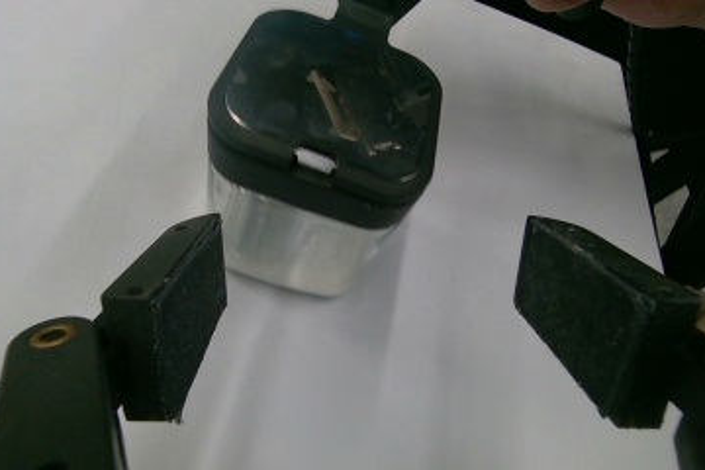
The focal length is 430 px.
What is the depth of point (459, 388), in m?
0.19
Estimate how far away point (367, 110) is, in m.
0.14
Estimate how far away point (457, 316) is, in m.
0.21
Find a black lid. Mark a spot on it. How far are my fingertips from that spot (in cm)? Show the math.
Where the fingertips would meet: pixel (366, 242), depth ≈ 11.2 cm
Black lid: pixel (324, 100), depth ≈ 13.9 cm
Forward = object depth - fingertip depth = 13.9 - 11.2 = 2.7 cm
Right of the fingertips ≈ -1.1 cm
Down from the fingertips ≈ -4.6 cm
Straight-line distance = sqrt(forward^2 + right^2 + down^2) = sqrt(2.7^2 + (-1.1)^2 + (-4.6)^2) = 5.4 cm
